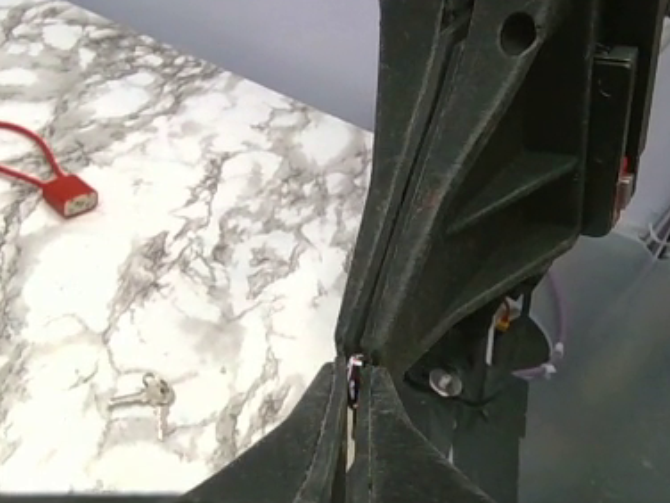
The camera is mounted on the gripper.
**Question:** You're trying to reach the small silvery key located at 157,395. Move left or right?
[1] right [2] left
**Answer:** [2] left

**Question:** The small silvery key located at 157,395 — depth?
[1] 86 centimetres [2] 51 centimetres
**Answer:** [2] 51 centimetres

